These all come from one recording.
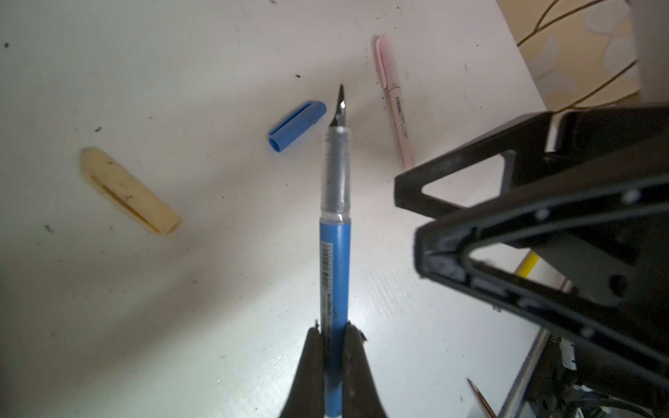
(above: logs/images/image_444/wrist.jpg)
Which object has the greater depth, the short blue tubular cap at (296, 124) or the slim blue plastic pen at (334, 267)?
short blue tubular cap
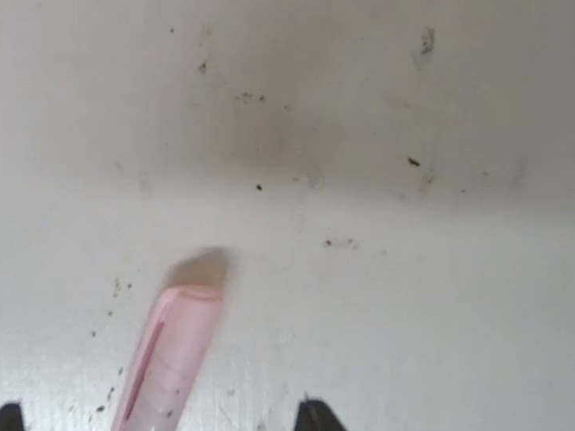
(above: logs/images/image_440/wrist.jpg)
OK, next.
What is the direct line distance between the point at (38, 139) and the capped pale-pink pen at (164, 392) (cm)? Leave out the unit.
7.8
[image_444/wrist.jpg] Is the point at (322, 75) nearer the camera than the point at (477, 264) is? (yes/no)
No.
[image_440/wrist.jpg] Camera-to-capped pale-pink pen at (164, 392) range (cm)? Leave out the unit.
16.0
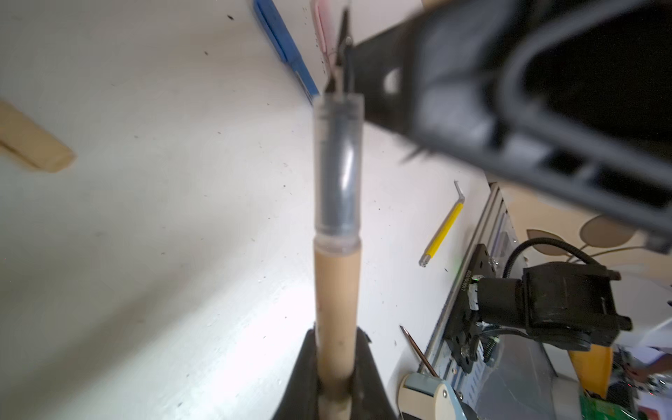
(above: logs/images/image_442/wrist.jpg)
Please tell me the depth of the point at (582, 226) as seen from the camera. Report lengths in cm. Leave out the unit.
50.5
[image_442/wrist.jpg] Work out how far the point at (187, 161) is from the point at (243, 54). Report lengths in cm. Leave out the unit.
9.8
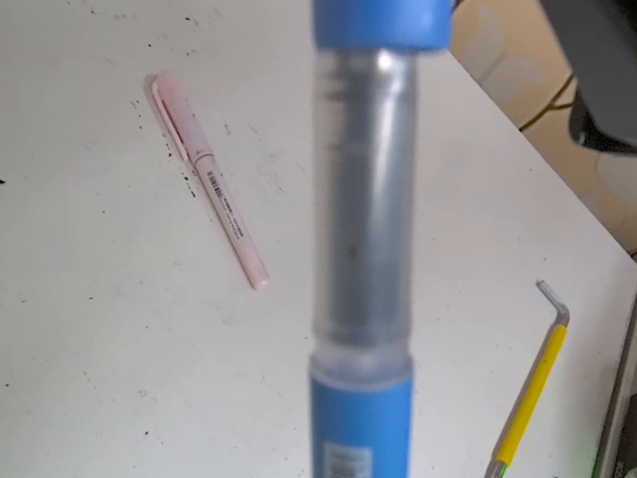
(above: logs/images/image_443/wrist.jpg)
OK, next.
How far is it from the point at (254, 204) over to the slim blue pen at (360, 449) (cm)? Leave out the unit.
29.5
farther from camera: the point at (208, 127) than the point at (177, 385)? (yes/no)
Yes.
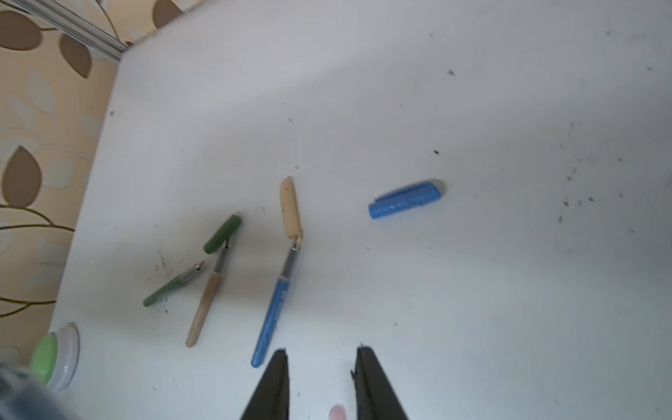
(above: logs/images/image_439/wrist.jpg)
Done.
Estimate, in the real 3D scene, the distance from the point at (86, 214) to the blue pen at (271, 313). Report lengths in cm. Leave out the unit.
51.2
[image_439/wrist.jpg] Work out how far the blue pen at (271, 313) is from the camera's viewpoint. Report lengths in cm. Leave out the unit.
29.1
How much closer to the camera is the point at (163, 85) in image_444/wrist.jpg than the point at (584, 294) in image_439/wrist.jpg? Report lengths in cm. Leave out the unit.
3.2
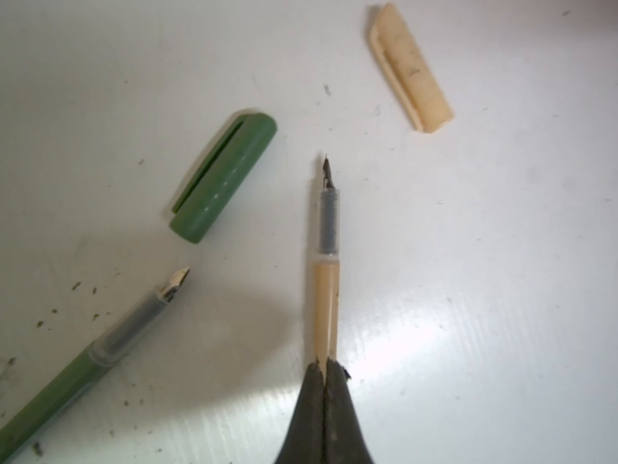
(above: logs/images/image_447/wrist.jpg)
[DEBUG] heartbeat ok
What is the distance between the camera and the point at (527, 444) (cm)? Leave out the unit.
13.7
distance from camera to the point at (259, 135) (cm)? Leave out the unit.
10.9
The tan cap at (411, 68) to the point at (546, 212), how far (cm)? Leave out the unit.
10.7
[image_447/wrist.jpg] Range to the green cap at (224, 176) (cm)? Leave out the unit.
10.6
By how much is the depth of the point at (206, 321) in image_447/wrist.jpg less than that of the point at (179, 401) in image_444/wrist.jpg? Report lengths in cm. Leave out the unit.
2.0
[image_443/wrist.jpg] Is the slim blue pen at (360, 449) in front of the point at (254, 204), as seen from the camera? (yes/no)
Yes.
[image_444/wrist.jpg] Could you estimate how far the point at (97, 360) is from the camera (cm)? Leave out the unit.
12.5
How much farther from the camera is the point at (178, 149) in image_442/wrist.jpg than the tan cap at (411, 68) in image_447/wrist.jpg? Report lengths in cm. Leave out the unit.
3.3
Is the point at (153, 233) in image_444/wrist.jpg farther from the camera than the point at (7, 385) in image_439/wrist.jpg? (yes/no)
Yes.
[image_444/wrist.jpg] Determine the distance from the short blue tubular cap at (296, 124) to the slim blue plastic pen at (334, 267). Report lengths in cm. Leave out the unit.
13.5
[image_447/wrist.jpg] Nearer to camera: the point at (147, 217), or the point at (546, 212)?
point at (147, 217)
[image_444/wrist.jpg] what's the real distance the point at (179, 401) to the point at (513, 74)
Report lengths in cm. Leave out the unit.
54.1
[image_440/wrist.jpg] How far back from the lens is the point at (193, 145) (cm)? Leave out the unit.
14.7
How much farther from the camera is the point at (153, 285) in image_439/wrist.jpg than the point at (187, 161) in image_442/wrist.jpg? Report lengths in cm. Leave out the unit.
25.9
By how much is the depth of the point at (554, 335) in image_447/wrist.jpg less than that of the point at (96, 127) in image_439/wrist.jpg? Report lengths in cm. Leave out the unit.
53.1
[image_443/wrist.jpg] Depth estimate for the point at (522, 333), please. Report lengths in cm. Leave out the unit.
40.7
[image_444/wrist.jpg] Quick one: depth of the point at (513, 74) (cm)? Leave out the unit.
37.4
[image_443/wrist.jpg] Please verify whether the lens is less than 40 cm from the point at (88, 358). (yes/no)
Yes.
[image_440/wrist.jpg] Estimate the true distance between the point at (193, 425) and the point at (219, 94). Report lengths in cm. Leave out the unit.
9.1
